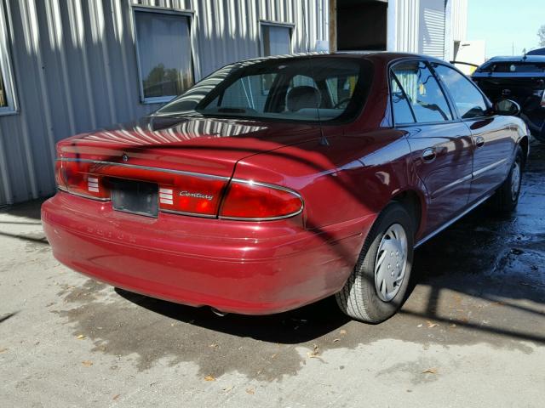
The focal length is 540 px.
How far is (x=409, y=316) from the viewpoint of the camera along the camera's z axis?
3379mm

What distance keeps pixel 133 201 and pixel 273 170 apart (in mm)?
815

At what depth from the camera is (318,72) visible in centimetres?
357

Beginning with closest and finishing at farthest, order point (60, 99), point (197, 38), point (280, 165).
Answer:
point (280, 165) → point (60, 99) → point (197, 38)

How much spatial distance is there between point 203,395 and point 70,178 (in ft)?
4.79

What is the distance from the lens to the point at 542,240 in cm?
477

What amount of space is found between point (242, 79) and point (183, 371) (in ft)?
6.75

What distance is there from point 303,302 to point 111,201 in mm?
1166

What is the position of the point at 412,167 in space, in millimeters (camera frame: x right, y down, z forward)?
(851, -220, 3262)

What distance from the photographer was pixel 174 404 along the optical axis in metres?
2.52

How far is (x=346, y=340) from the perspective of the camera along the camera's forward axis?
3082 millimetres

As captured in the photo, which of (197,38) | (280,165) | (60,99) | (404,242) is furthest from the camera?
(197,38)

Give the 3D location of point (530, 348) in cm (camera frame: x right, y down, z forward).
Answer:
(143, 80, 297)

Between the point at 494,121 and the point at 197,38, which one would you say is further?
the point at 197,38

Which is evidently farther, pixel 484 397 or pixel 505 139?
pixel 505 139

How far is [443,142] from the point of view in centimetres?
367

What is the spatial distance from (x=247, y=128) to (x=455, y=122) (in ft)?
5.99

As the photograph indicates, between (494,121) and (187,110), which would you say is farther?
(494,121)

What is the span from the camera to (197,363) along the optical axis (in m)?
2.86

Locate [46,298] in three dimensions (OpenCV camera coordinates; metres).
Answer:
(-1.58, 0.66, 3.74)

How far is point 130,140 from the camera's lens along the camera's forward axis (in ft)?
9.45

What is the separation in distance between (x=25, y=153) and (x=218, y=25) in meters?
3.78

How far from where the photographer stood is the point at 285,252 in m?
2.42
